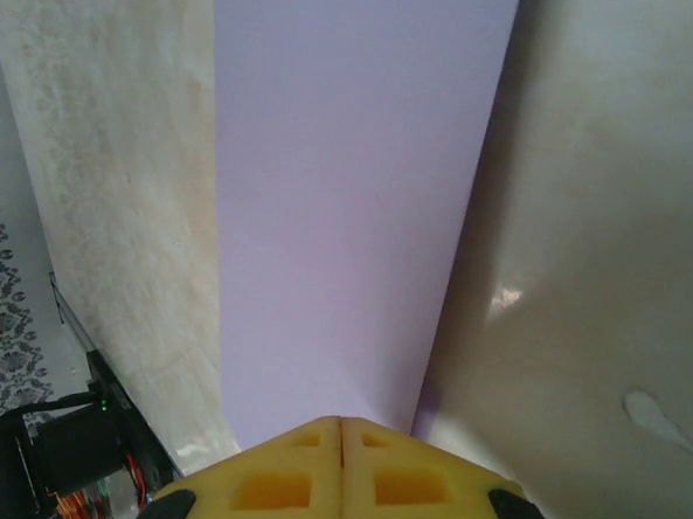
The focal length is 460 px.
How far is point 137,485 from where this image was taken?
387mm

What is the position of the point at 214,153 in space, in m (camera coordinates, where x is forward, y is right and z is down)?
(0.151, -0.043, -0.035)

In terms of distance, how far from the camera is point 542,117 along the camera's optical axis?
0.068 m

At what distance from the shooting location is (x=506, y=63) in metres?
0.070

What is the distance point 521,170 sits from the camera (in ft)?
0.238

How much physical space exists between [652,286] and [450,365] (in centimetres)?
4.2

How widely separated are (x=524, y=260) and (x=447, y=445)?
0.048 metres

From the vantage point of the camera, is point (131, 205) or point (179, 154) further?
point (131, 205)

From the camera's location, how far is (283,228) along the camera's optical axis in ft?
0.422

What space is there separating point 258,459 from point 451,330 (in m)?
0.044

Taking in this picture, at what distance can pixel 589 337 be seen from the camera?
7.1 centimetres

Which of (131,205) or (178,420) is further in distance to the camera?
(178,420)

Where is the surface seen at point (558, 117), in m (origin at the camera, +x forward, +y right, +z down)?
(0.066, 0.030, -0.020)

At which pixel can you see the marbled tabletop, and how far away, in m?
(570, 216), 0.068 m

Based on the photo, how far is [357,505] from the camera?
0.198 feet

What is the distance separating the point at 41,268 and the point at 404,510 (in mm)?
676

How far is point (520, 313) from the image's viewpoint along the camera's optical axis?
0.079 meters

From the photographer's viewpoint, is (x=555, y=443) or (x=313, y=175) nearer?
(x=555, y=443)
